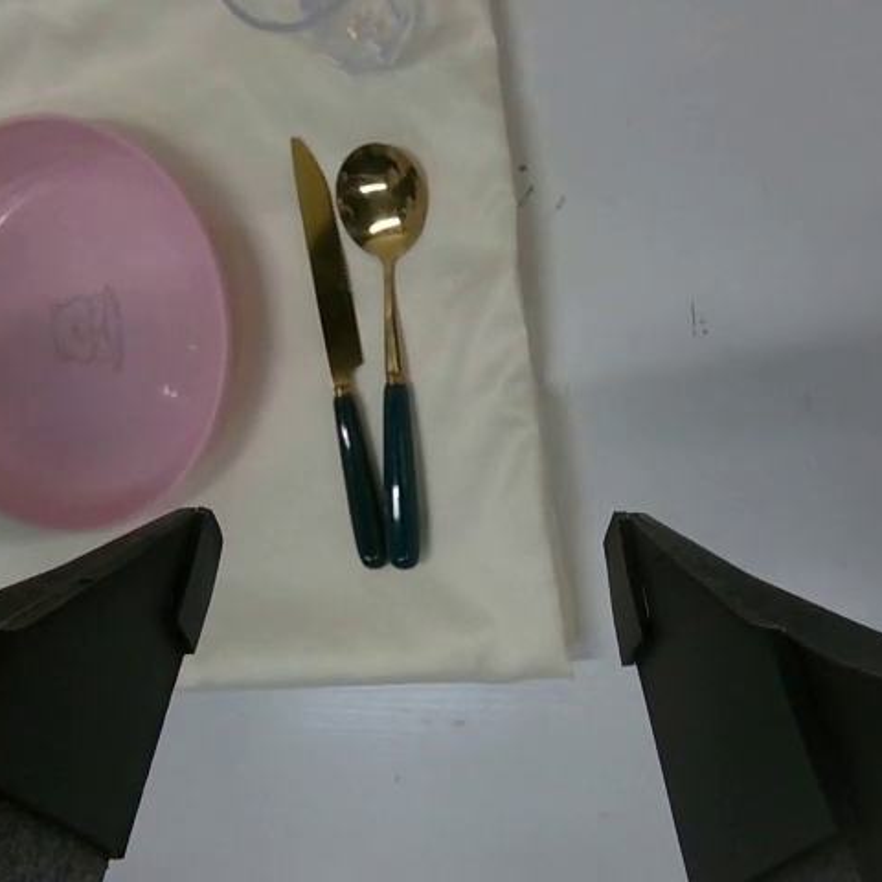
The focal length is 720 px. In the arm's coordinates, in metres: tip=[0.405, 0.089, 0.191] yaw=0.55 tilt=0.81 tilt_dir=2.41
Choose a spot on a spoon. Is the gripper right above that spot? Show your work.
Spoon: at (381, 193)
Where the gripper would land: (539, 442)
Error right in the image ≈ -0.067 m
Error up in the image ≈ 0.105 m
Image right, in the arm's axes = (cos(yaw), sin(yaw)) = (cos(0.55), sin(0.55)) = (0.853, 0.523)
Image up, in the arm's axes = (-sin(yaw), cos(yaw)) = (-0.523, 0.853)
Move = error right × image right + error up × image up = -0.067 × (0.853, 0.523) + 0.105 × (-0.523, 0.853) = (-0.112, 0.055) m
Goal = tip + move = (0.405, 0.089) + (-0.112, 0.055) = (0.293, 0.144) m
Length of the move = √((-0.112)² + 0.055²) = 0.125 m
Lined up (within 0.02 m)? 0.125 ≥ 0.02, so no
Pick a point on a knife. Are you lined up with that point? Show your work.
Knife: at (329, 265)
Where the gripper would land: (539, 442)
Error right in the image ≈ -0.096 m
Error up in the image ≈ 0.077 m
Image right, in the arm's axes = (cos(yaw), sin(yaw)) = (cos(0.55), sin(0.55)) = (0.853, 0.523)
Image up, in the arm's axes = (-sin(yaw), cos(yaw)) = (-0.523, 0.853)
Move = error right × image right + error up × image up = -0.096 × (0.853, 0.523) + 0.077 × (-0.523, 0.853) = (-0.122, 0.015) m
Goal = tip + move = (0.405, 0.089) + (-0.122, 0.015) = (0.283, 0.104) m
Length of the move = √((-0.122)² + 0.015²) = 0.123 m
Lined up (within 0.02 m)? 0.123 ≥ 0.02, so no
